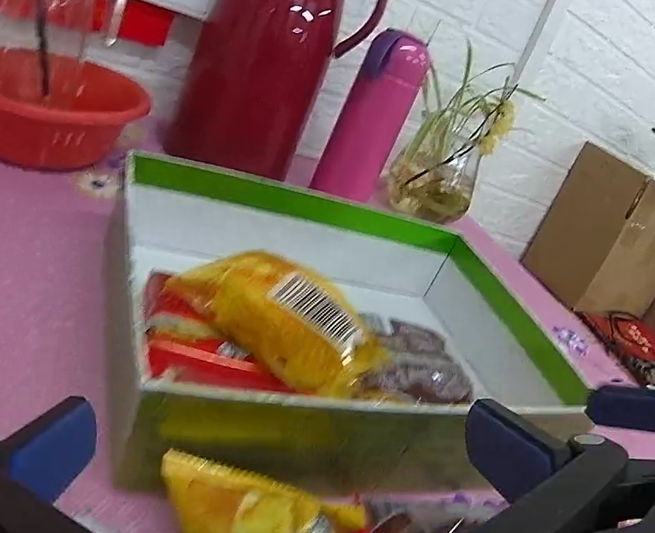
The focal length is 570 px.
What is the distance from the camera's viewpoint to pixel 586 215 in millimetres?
862

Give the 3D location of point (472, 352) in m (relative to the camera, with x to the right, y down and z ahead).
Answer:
(0.113, 0.066, 0.430)

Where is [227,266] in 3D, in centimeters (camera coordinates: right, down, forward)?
(-5.1, 0.0, 28.8)

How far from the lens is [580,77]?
31.46 inches

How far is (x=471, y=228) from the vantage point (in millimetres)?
741

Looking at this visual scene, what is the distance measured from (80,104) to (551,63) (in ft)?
2.117

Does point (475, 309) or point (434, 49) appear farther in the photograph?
point (434, 49)

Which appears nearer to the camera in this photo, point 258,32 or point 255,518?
point 255,518

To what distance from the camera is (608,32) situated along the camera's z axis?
2.515 feet

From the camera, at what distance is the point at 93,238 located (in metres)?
0.371

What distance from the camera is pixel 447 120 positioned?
603 mm

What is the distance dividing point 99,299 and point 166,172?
0.097 m

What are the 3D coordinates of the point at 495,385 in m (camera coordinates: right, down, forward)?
(0.123, 0.086, 0.399)

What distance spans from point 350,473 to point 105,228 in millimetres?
248

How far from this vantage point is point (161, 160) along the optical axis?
0.359 metres

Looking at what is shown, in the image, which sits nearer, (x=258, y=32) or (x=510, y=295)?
(x=510, y=295)

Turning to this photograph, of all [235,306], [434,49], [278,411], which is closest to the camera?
[278,411]

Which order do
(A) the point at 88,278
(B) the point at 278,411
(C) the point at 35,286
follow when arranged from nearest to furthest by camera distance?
(B) the point at 278,411, (C) the point at 35,286, (A) the point at 88,278

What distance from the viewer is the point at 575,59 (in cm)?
77.4

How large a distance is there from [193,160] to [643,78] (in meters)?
0.783

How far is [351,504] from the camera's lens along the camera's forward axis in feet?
0.839

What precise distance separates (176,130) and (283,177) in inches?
4.84

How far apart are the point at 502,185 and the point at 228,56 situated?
0.519m
